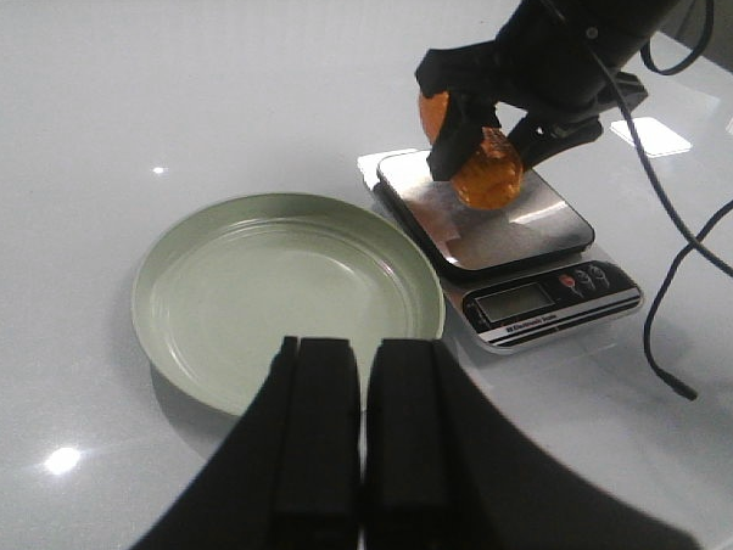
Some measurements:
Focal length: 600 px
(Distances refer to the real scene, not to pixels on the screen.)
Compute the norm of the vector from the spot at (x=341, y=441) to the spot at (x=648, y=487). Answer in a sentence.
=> The distance is about 33.7 centimeters.
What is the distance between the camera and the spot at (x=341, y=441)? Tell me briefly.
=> About 8.6 centimeters from the camera.
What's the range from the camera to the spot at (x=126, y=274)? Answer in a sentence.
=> I'd say 41.5 centimeters.
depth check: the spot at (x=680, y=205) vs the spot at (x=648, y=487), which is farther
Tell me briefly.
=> Farther: the spot at (x=680, y=205)
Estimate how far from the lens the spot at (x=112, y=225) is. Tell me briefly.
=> Depth: 44.7 centimeters.
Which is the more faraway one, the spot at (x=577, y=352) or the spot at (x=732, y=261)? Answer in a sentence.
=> The spot at (x=732, y=261) is further away.
